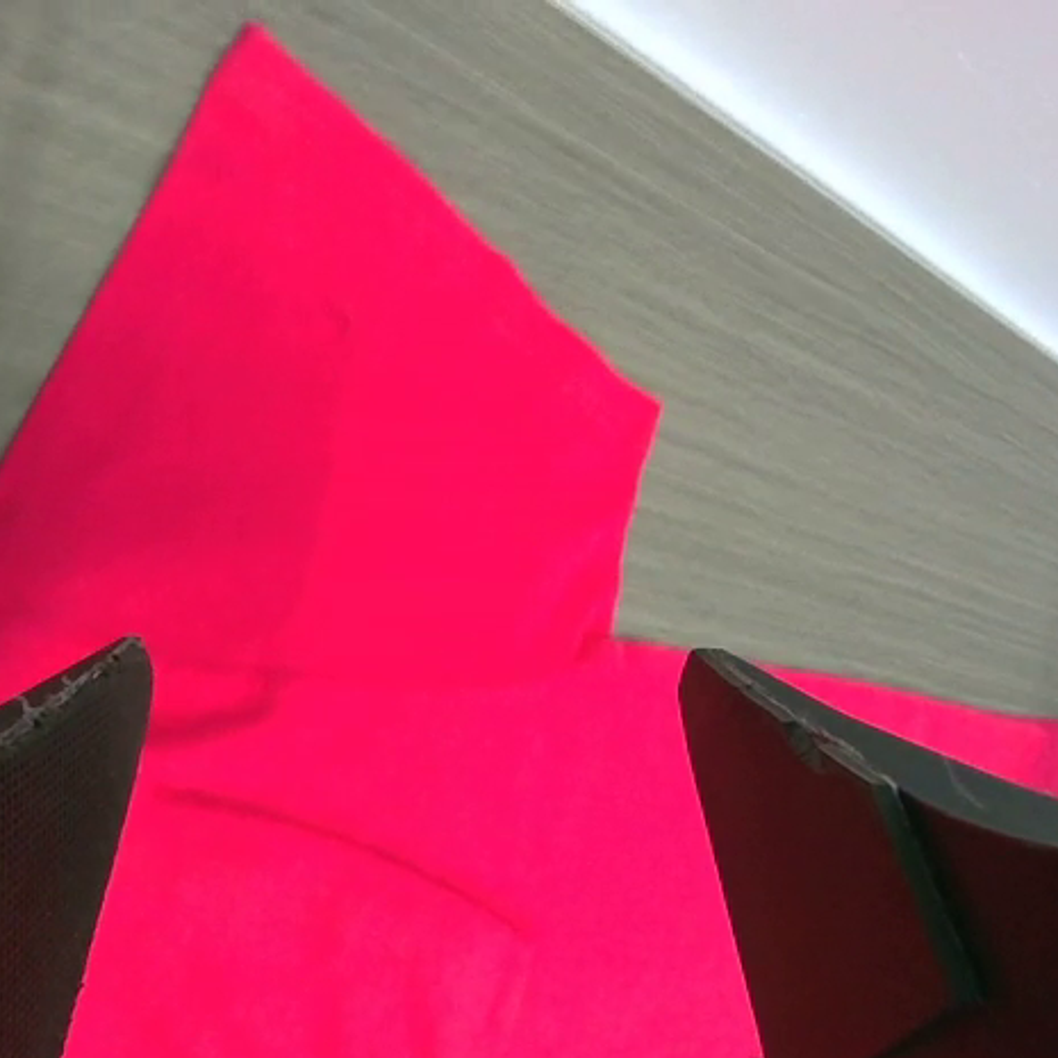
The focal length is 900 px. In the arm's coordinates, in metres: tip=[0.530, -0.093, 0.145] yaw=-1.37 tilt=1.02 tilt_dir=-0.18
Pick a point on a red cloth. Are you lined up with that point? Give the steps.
Red cloth: at (317, 456)
Going straight down, the gripper lands at: (203, 629)
Error right in the picture ≈ 0.034 m
Error up in the picture ≈ 0.051 m
Picture right, in the arm's axes = (cos(yaw), sin(yaw)) = (cos(-1.37), sin(-1.37)) = (0.199, -0.980)
Picture up, in the arm's axes = (-sin(yaw), cos(yaw)) = (0.980, 0.199)
Move = error right × picture right + error up × picture up = 0.034 × (0.199, -0.980) + 0.051 × (0.980, 0.199) = (0.057, -0.023) m
Goal = tip + move = (0.530, -0.093) + (0.057, -0.023) = (0.587, -0.116) m
Length of the move = √(0.057² + (-0.023)²) = 0.061 m
Lined up (within 0.02 m)? 0.061 ≥ 0.02, so no
